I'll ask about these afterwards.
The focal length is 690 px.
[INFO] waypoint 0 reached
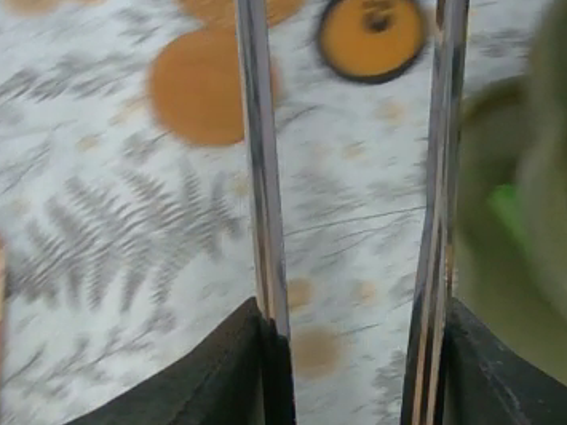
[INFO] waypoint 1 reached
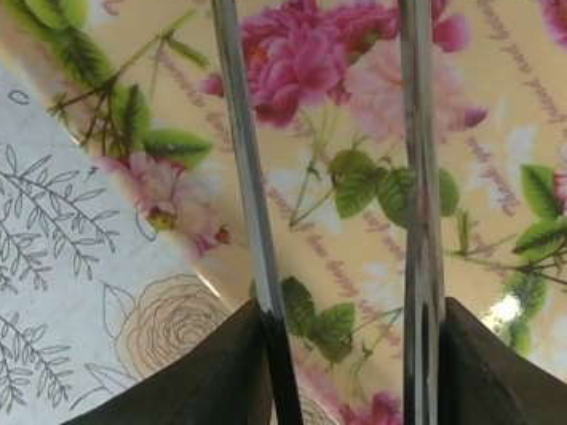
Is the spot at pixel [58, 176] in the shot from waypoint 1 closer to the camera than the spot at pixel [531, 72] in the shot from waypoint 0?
yes

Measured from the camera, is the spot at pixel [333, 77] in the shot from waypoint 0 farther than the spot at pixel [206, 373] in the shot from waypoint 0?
yes

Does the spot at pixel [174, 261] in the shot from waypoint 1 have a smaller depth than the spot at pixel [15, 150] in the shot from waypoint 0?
yes

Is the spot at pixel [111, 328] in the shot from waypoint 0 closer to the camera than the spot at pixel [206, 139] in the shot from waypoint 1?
no

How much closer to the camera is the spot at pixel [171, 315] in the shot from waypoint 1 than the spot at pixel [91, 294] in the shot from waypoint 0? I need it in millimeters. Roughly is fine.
242

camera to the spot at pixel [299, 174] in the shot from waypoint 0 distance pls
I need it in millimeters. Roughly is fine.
467

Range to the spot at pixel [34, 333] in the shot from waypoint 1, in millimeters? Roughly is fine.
201

